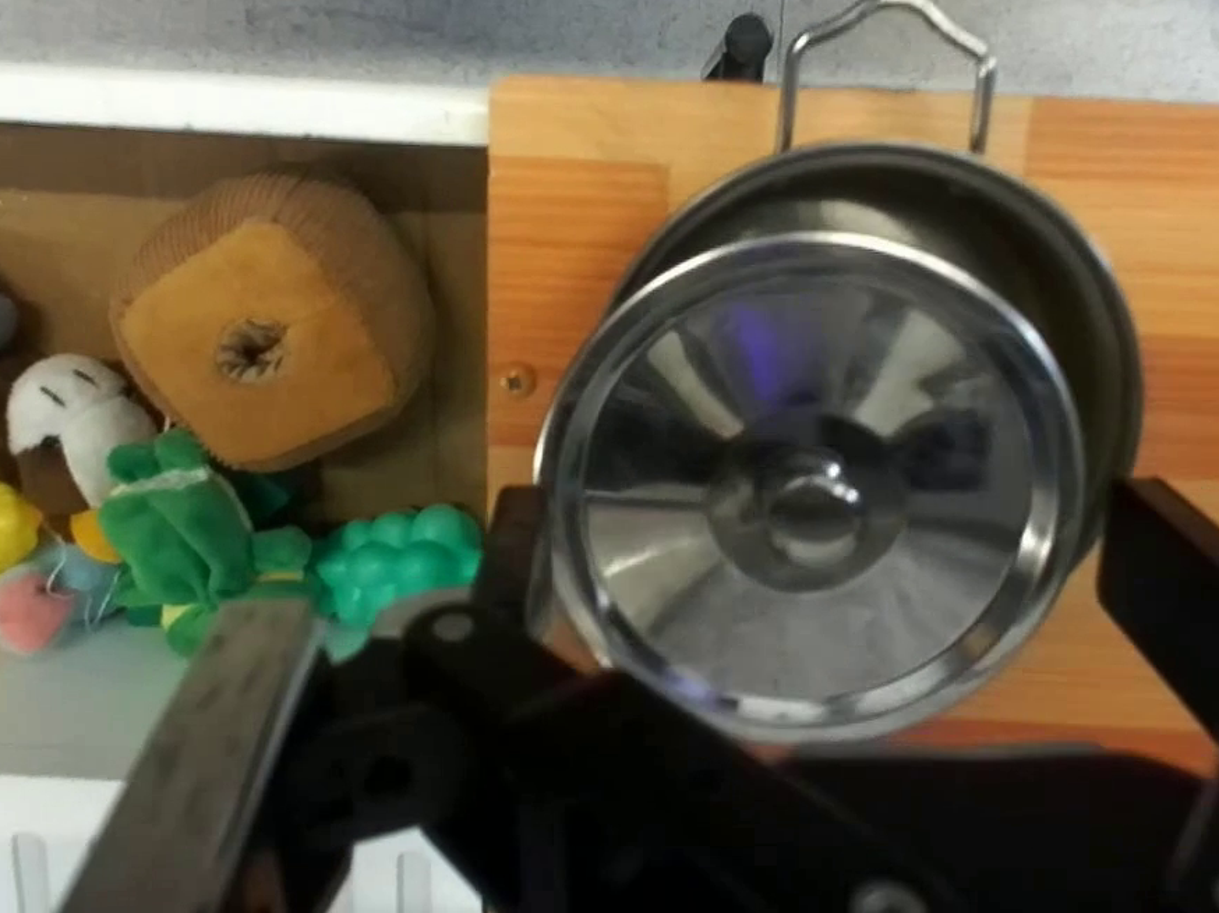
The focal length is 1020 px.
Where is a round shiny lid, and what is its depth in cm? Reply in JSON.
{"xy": [721, 607], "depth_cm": 19.1}
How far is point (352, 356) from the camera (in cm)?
25.2
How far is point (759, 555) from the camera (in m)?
0.189
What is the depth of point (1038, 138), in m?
0.207
